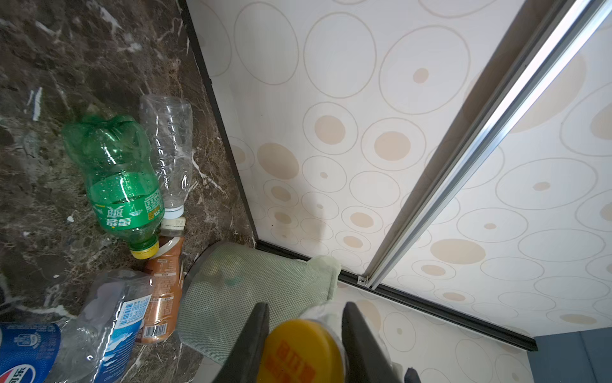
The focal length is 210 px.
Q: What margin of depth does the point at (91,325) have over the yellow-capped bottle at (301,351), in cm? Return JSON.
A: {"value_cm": 16.1}
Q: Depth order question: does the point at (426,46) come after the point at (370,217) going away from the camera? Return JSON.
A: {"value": false}
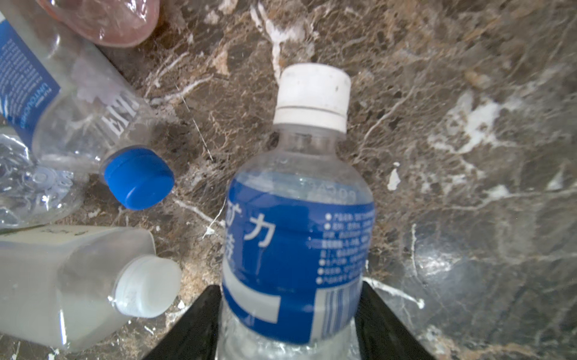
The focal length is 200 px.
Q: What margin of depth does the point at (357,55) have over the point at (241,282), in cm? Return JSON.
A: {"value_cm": 4.6}
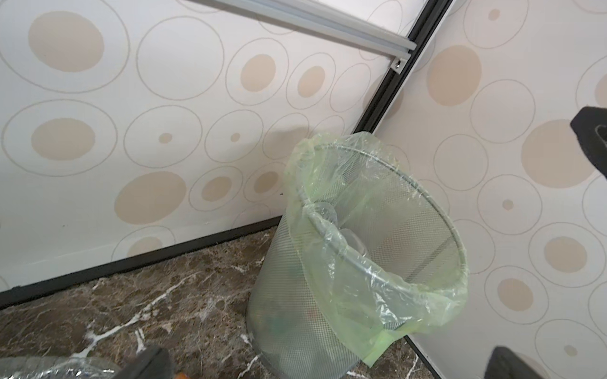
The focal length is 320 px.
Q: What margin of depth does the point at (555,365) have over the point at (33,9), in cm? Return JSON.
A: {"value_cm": 23.9}
